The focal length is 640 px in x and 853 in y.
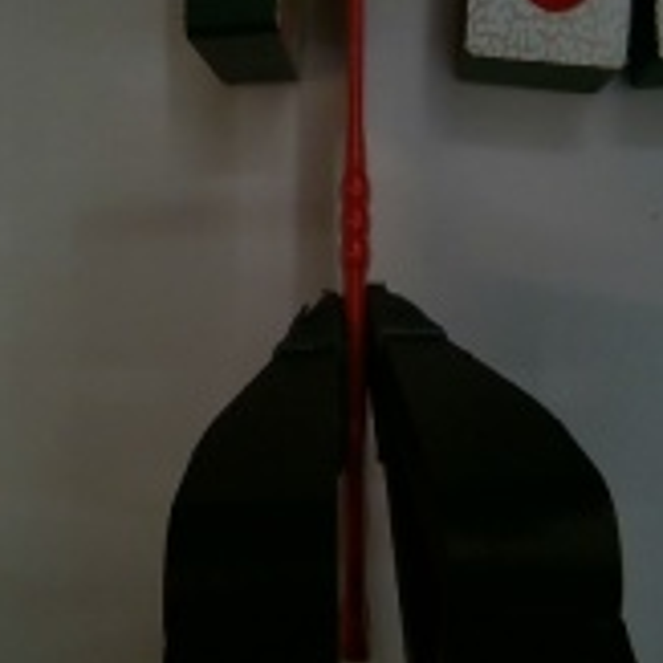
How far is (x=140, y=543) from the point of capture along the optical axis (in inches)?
6.67

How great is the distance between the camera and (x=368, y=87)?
0.16 m

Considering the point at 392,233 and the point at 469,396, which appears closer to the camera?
the point at 469,396

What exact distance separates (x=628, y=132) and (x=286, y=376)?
0.10 metres

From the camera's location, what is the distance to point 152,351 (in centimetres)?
16.6

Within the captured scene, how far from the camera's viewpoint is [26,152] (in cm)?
16.5

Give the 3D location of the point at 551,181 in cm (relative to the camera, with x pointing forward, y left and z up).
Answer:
(15.5, -5.4, 2.8)

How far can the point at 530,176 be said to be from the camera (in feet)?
0.51

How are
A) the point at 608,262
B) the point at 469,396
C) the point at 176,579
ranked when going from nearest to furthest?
the point at 176,579, the point at 469,396, the point at 608,262

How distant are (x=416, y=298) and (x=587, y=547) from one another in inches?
3.52

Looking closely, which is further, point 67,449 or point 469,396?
point 67,449

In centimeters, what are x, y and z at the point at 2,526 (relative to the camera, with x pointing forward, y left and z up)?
(17.2, 8.9, -3.9)

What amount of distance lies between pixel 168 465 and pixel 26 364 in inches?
1.72

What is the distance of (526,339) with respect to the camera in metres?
0.16

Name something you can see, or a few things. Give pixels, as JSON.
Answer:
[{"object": "knife", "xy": [355, 63]}]

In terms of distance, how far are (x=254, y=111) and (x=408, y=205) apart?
43 mm

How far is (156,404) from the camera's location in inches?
6.56

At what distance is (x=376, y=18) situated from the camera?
15.6cm
